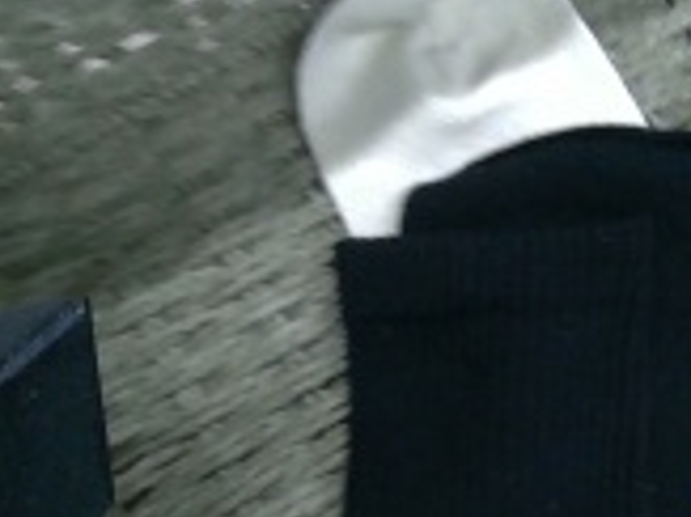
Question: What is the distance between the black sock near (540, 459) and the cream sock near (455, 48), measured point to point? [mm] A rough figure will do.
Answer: 104

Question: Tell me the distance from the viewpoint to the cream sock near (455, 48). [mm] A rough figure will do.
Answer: 232

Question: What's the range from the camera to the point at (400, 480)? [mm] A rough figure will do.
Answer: 205

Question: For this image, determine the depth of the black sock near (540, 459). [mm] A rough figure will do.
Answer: 196

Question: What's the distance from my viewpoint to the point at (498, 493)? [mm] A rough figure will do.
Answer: 197

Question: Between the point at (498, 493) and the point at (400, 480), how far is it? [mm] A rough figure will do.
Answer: 23

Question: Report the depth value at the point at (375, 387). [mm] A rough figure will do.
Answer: 213

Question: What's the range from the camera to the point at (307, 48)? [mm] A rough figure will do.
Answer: 230

